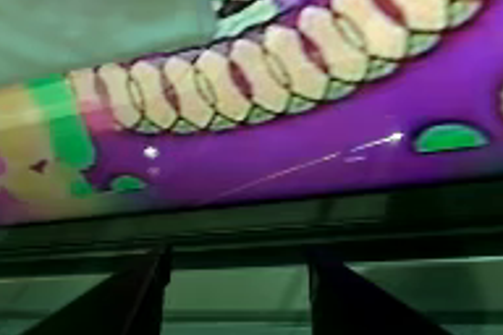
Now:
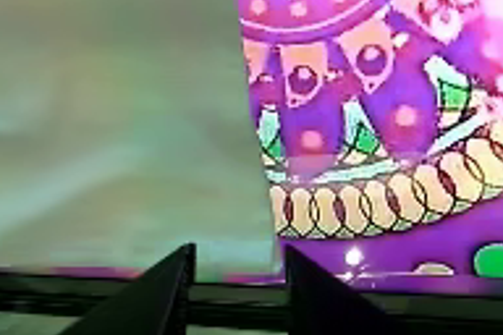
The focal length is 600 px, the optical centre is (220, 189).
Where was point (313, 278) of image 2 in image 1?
on the gripper
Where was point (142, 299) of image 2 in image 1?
on the gripper
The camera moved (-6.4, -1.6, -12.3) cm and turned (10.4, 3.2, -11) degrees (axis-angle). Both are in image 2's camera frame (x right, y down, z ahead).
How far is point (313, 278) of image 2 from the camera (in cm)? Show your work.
In image 1: it moves with the camera, so can't triangulate
Estimated depth ~ 14.1 cm
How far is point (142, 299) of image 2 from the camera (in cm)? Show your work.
In image 1: it moves with the camera, so can't triangulate
Estimated depth ~ 12.8 cm
